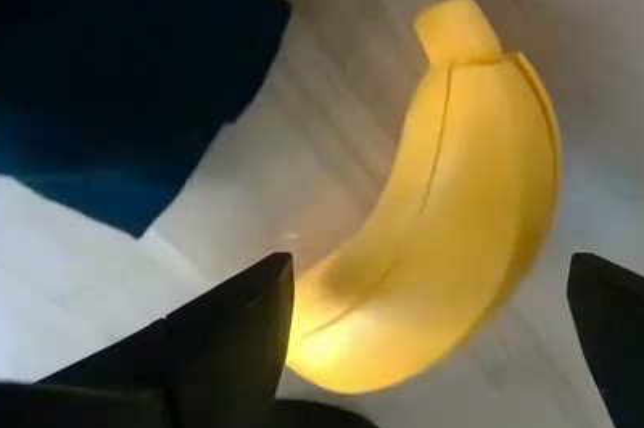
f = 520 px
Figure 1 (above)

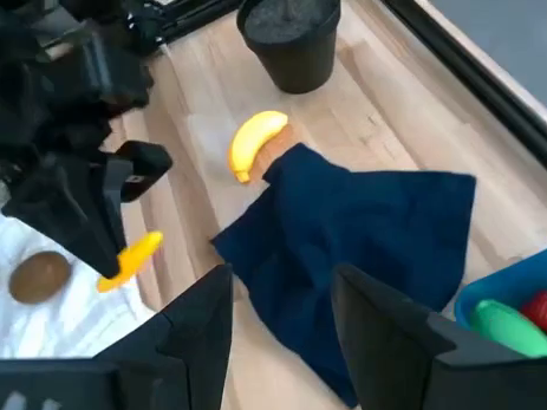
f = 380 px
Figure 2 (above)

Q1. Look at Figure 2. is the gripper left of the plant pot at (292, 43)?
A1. yes

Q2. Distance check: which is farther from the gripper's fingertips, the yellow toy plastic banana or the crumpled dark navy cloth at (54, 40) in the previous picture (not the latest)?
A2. the crumpled dark navy cloth

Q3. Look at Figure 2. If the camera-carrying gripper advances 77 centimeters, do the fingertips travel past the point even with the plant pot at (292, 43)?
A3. yes

